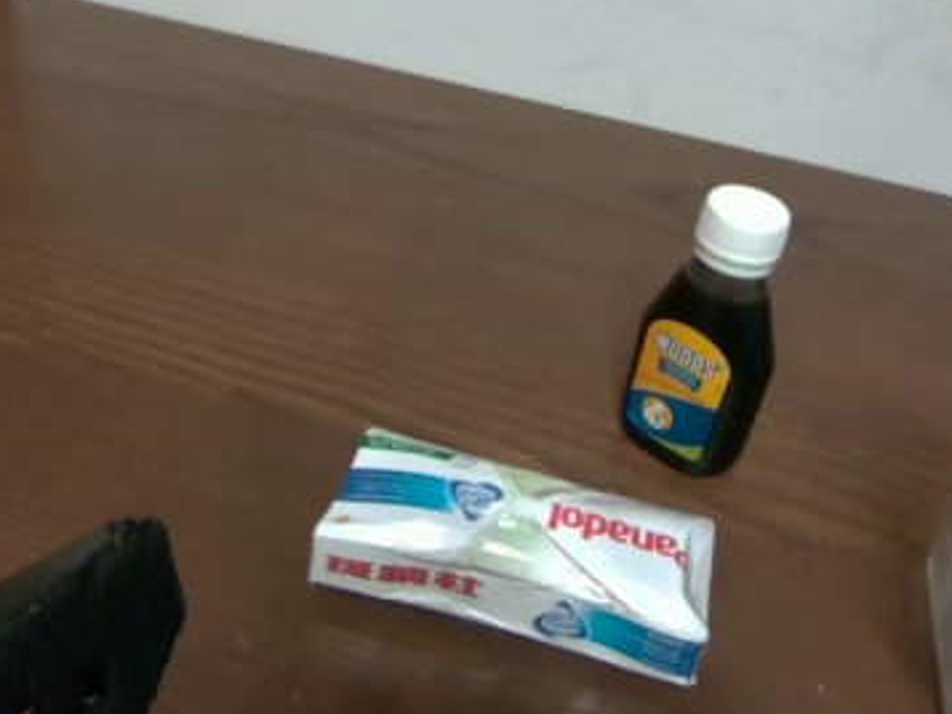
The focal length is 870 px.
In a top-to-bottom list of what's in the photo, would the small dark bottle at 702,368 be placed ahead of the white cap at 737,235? no
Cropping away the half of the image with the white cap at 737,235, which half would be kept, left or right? left
